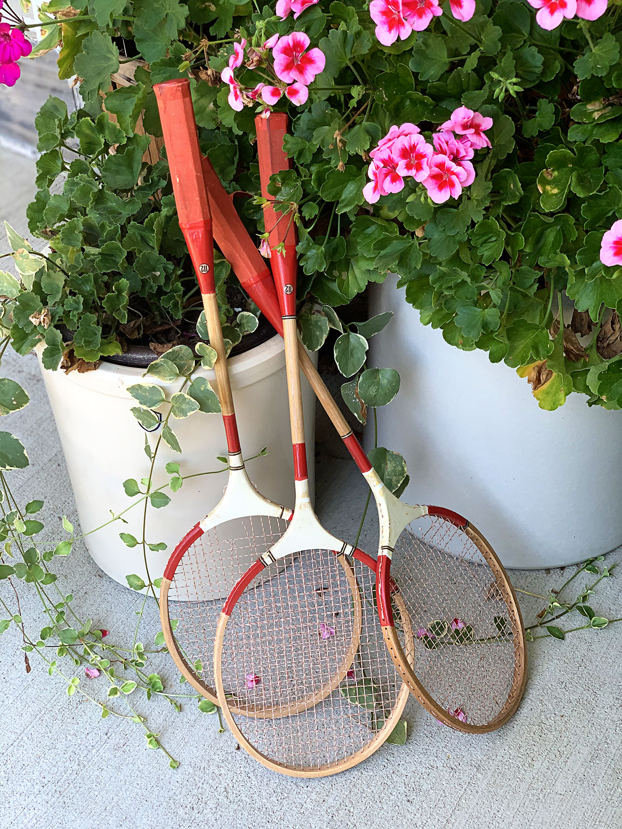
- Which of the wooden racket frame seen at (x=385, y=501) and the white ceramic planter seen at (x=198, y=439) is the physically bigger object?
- I'd go with the wooden racket frame.
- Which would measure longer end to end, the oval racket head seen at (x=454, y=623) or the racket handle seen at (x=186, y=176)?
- Looks like the oval racket head.
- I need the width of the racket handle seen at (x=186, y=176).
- It measures about 27mm.
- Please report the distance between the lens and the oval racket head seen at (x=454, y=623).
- Looks like 1263mm.
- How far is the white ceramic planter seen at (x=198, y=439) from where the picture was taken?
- About 1186mm from the camera.
